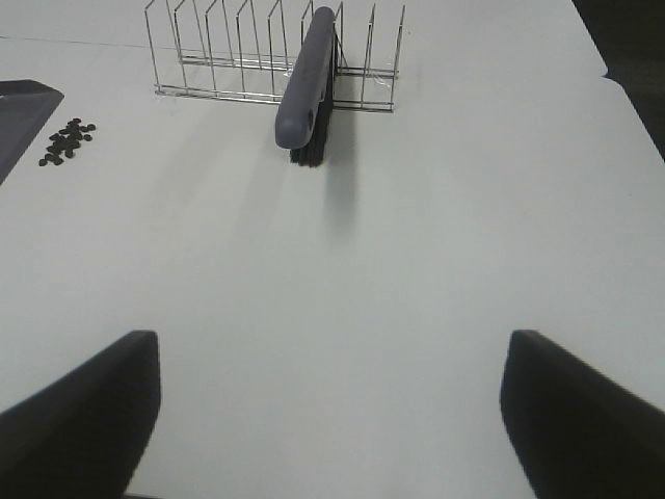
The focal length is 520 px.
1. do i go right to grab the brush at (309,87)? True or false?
false
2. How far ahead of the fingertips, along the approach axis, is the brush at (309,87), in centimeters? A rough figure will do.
~35 cm
